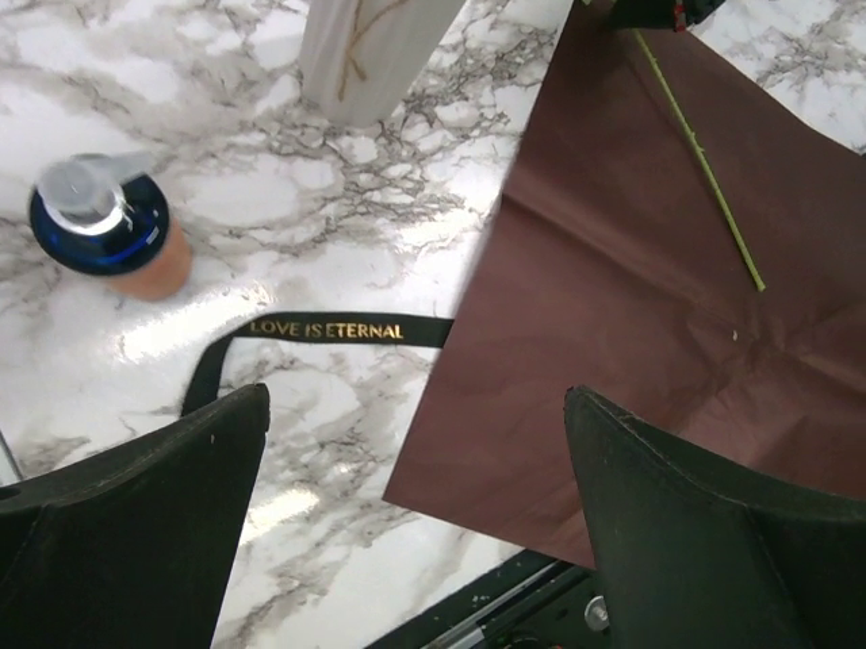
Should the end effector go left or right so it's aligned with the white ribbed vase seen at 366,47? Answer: Left
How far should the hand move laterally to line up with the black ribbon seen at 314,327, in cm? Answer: Left by 8.4 cm
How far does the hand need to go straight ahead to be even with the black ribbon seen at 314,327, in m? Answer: 0.174 m
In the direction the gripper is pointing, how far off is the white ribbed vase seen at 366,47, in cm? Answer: 23.5 cm
